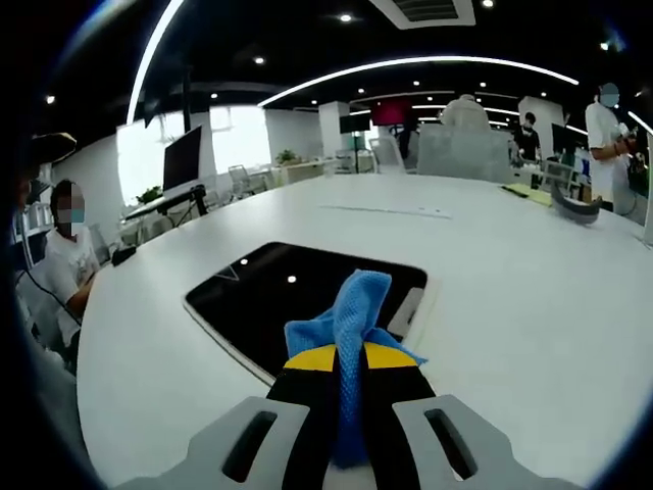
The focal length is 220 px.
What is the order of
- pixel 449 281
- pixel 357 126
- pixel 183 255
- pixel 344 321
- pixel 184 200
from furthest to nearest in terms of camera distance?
pixel 357 126, pixel 184 200, pixel 183 255, pixel 449 281, pixel 344 321

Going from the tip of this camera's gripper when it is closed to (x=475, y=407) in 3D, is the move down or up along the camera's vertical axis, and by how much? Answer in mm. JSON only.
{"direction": "down", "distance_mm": 33}

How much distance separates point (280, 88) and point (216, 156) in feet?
6.98

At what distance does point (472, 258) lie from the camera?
0.22m

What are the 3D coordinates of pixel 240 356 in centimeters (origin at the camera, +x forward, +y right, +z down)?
(13.0, -7.3, 7.6)

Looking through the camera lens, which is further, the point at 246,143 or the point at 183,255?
the point at 246,143

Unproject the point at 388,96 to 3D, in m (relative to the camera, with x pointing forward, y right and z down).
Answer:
(5.018, 1.378, -4.532)

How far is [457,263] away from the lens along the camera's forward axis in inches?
8.52

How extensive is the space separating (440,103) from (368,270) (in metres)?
7.36

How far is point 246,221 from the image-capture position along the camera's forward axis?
474 mm

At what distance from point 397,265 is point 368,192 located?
1.409ft

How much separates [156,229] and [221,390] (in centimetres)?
340.7

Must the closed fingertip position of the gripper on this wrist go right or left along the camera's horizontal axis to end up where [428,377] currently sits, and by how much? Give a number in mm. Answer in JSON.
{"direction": "right", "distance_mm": 42}

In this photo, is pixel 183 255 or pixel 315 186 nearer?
pixel 183 255

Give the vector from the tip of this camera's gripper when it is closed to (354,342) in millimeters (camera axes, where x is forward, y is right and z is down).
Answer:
(-28, -5, -10)

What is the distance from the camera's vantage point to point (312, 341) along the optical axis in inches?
4.91

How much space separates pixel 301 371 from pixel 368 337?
4.9 centimetres

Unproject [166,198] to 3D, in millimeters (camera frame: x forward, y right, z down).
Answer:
(538, -591, -179)

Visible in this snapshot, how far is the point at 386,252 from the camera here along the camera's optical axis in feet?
0.85

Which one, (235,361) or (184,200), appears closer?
(235,361)

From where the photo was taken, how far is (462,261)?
0.720 ft

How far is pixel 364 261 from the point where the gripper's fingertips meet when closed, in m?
0.12

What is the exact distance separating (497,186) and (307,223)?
738 millimetres

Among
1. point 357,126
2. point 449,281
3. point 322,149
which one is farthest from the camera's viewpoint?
point 322,149

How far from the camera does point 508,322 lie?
12.8 cm

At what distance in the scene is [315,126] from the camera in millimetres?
6086

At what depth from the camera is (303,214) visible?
45.4 centimetres
